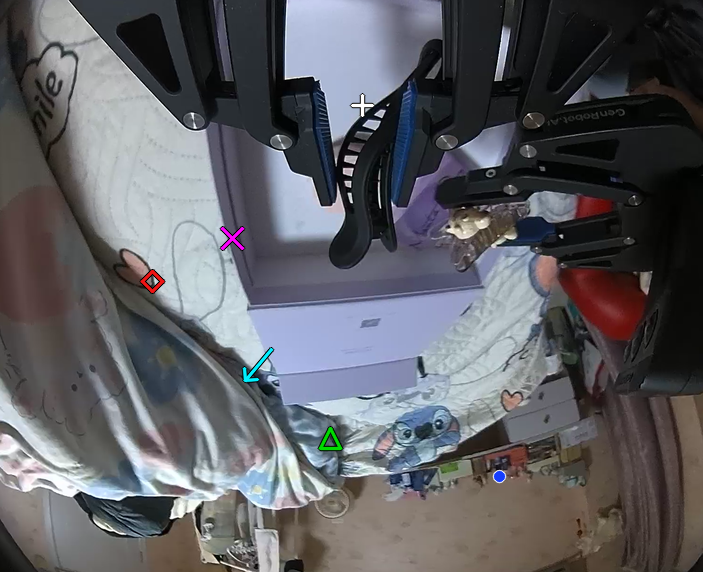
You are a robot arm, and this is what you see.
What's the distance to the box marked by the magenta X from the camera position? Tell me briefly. I'd estimate 18.2 cm.
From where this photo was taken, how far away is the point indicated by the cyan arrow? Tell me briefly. Depth: 44.9 cm.
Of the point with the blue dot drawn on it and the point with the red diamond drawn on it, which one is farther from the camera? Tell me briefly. It's the point with the blue dot drawn on it.
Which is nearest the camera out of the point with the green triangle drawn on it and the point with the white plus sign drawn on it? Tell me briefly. The point with the white plus sign drawn on it is in front.
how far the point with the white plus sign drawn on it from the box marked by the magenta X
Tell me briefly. I get 12.5 cm.
